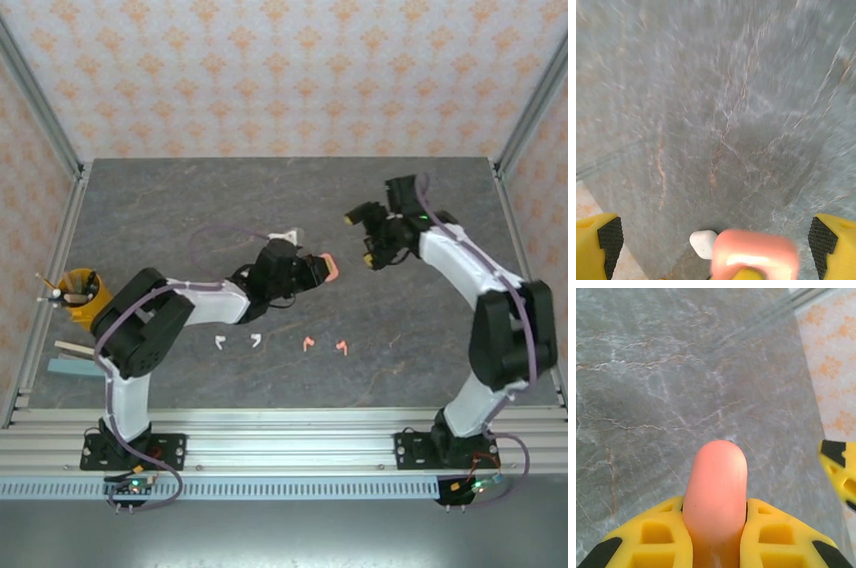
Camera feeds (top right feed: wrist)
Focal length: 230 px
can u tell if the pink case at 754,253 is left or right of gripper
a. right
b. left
a
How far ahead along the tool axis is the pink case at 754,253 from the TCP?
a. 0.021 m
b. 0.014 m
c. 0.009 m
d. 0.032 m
d
